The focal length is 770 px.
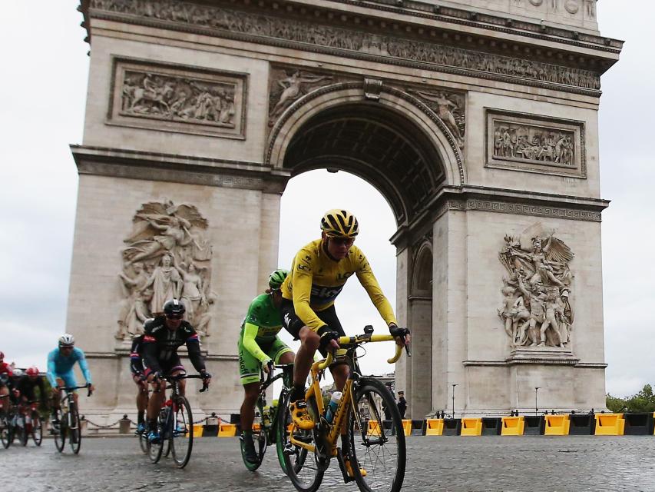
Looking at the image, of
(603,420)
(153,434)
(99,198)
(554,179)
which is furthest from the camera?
(554,179)

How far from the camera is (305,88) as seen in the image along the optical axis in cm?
2633

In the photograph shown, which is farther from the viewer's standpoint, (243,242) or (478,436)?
(243,242)

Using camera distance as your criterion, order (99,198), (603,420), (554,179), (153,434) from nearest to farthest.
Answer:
(153,434)
(603,420)
(99,198)
(554,179)

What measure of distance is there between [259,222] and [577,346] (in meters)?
11.8

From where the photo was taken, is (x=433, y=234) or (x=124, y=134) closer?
(x=124, y=134)

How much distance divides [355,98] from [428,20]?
3.74 meters

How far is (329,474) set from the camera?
24.2 feet

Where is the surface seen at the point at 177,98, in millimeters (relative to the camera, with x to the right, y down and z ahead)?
(-4802, -4740, 24752)

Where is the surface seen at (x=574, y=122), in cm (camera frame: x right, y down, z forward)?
(925, -461, 2885)

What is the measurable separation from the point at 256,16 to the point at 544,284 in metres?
13.4

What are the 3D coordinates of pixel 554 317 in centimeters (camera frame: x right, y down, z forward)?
(774, 243, 2637)

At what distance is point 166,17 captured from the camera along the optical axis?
24846mm

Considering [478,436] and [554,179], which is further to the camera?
[554,179]

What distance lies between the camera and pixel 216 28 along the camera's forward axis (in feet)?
83.1

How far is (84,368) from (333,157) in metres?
22.5

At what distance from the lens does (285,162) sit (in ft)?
102

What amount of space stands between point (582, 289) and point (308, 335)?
2352 centimetres

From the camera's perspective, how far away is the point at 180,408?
830cm

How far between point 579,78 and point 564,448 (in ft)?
69.0

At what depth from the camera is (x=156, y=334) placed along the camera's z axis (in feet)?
29.9

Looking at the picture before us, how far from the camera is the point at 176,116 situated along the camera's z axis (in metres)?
24.7

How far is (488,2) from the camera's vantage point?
28.5m
